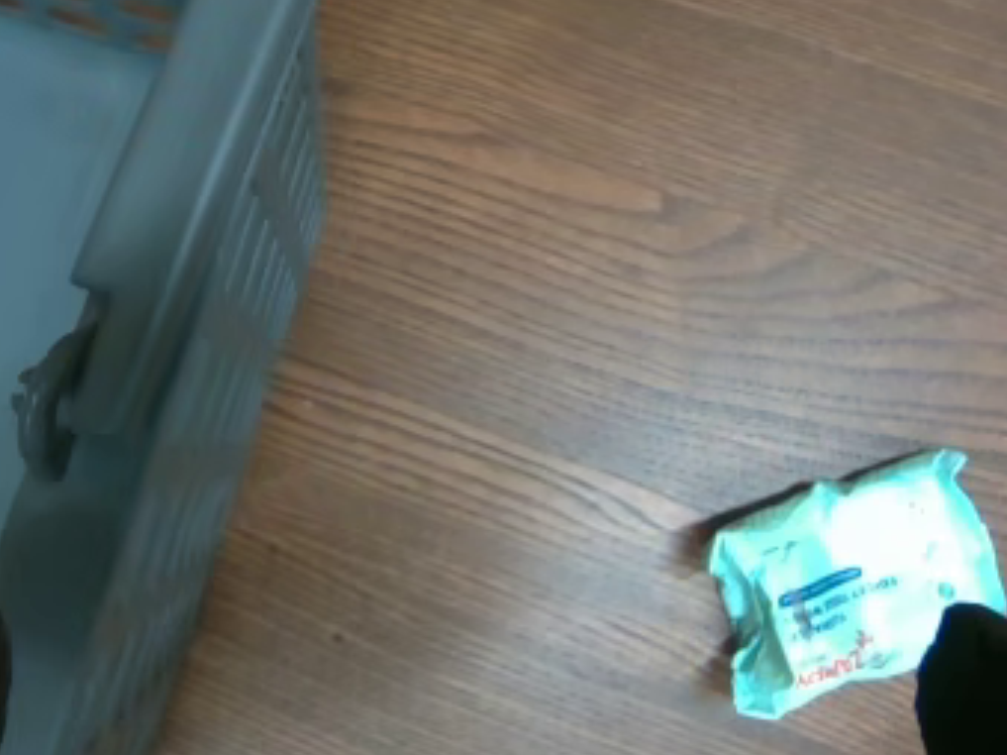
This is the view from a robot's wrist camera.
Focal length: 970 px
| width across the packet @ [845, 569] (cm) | 10.3 |
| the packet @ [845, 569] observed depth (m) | 0.366 |
